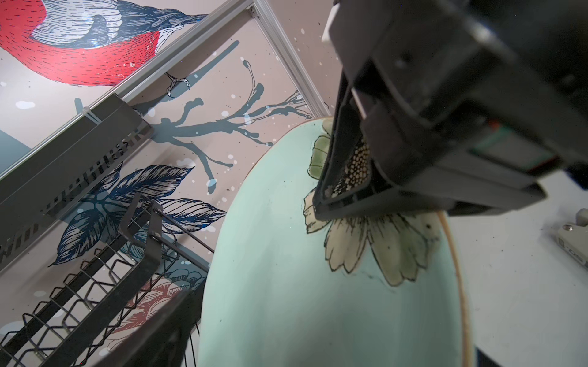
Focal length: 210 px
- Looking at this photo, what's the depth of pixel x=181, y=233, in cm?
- About 56.0 cm.
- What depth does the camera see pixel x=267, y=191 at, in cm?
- About 18.4 cm.
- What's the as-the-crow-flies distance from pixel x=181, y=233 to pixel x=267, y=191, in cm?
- About 48.6 cm.
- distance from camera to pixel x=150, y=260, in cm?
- About 18.9 cm.
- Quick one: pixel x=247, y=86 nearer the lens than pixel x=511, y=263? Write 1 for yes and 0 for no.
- 0
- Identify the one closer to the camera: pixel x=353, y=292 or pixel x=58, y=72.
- Pixel x=353, y=292.
